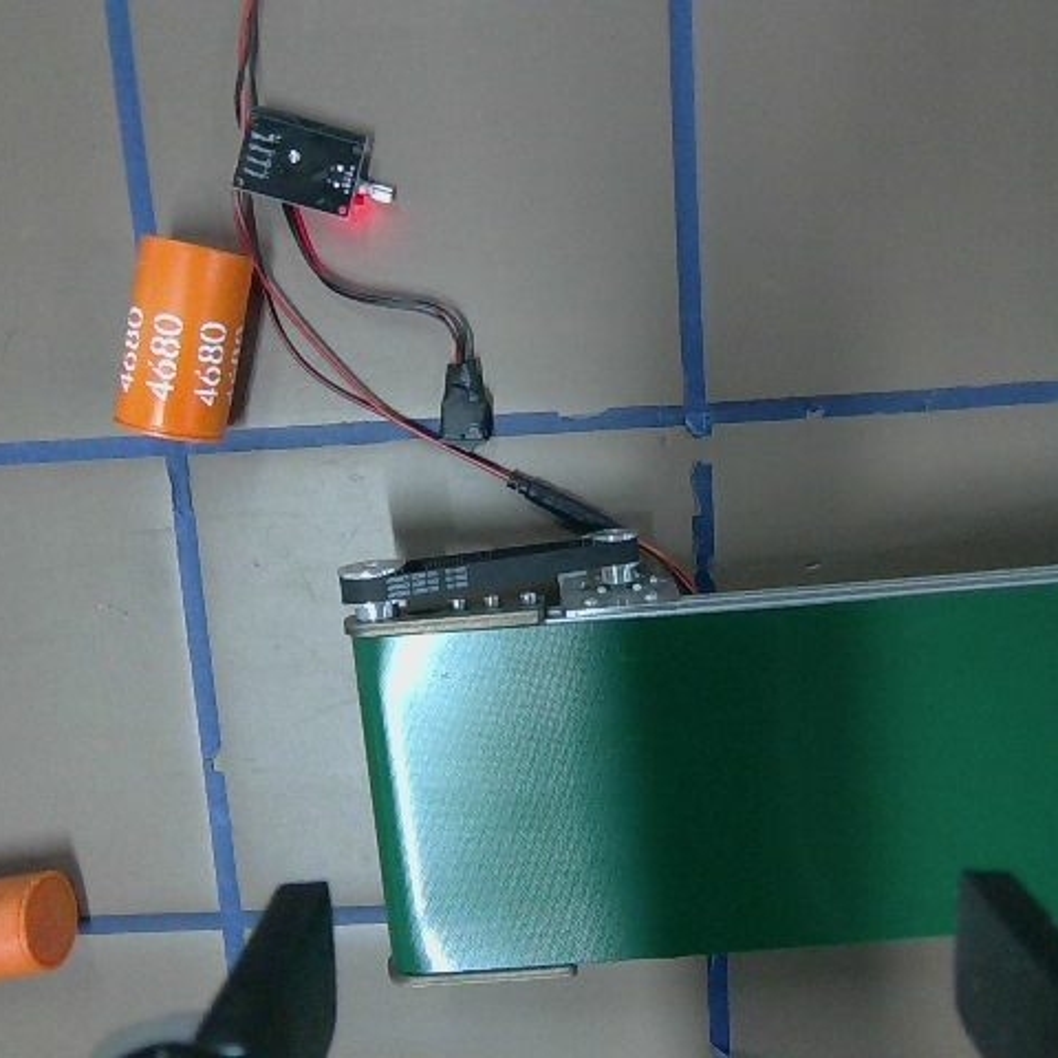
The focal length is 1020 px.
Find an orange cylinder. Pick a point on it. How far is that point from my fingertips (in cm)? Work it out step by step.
Where the fingertips would meet: pixel (636, 899), depth ≈ 16.0 cm
Orange cylinder: pixel (181, 351), depth ≈ 42.1 cm
Ahead = object depth - fingertip depth = 42.1 - 16.0 = 26.1 cm
Right of the fingertips ≈ -16.7 cm
Down from the fingertips ≈ -13.2 cm
Total distance = √(ahead² + right² + down²) = √(26.1² + (-16.7)² + (-13.2)²) = 33.7 cm
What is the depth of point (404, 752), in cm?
41.4
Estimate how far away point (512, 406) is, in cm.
46.4
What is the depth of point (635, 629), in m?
0.405
